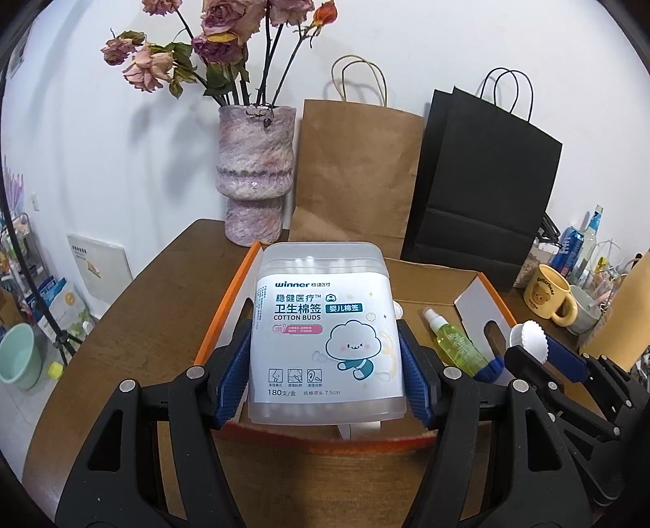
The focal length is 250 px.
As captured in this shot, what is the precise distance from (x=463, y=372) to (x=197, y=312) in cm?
29.8

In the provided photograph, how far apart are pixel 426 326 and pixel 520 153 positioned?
0.320 meters

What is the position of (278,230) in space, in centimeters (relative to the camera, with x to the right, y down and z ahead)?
(-8.1, -4.9, 44.2)

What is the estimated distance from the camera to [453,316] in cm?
33.6

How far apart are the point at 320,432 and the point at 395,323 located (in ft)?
0.513

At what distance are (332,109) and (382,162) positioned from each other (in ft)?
0.396

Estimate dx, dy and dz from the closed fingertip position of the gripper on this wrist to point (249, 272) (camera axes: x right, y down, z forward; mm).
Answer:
(-80, -19, 136)

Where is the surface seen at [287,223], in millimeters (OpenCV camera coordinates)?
(-72, -69, 491)

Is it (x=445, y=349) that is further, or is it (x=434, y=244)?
(x=434, y=244)

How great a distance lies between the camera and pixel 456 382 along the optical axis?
0.066 m

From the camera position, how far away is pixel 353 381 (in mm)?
81

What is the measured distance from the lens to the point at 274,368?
0.273 ft

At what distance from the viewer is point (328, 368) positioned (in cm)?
8.4

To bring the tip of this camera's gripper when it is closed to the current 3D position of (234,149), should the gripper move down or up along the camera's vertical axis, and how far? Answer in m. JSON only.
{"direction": "up", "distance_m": 0.191}

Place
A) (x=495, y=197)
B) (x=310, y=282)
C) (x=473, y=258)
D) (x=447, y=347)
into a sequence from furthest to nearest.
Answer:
(x=473, y=258), (x=495, y=197), (x=447, y=347), (x=310, y=282)

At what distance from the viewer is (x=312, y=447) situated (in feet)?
0.469

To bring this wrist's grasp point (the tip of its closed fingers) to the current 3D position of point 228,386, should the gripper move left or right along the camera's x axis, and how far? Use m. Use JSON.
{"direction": "left", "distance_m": 0.031}

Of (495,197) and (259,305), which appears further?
(495,197)

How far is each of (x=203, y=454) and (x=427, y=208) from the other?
1.275 feet

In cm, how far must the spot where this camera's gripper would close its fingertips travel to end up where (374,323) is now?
4.2

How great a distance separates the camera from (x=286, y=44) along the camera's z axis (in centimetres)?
32.3

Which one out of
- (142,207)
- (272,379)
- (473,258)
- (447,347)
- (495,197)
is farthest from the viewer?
(142,207)

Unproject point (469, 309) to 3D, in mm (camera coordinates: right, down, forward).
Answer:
(214, 75, 318)

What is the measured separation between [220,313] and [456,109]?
1.292ft

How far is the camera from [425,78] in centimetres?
33.3

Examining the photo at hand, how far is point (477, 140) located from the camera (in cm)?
29.6
